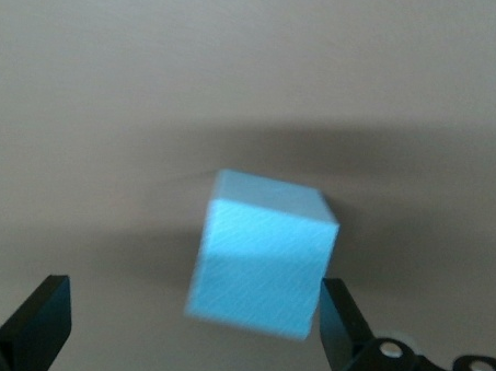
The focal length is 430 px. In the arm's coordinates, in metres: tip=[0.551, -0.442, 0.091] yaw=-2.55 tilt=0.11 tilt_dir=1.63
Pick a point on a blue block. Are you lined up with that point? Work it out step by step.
Blue block: pixel (263, 254)
Where the gripper would land: (202, 257)
Gap right in the picture: about 0.026 m
Gap up in the picture: about 0.002 m
Picture right, in the arm's axes = (cos(yaw), sin(yaw)) = (cos(-2.55), sin(-2.55)) = (-0.830, -0.558)
Picture up, in the arm's axes = (-sin(yaw), cos(yaw)) = (0.558, -0.830)
Move = gap right * picture right + gap up * picture up = 0.026 * (-0.830, -0.558) + 0.002 * (0.558, -0.830) = (-0.020, -0.016) m
New position = tip + move = (0.551, -0.442) + (-0.020, -0.016) = (0.531, -0.458) m
Length of the move = sqrt((-0.020)^2 + (-0.016)^2) = 0.026 m
Lined up (within 0.02 m)? 0.026 >= 0.02, so no
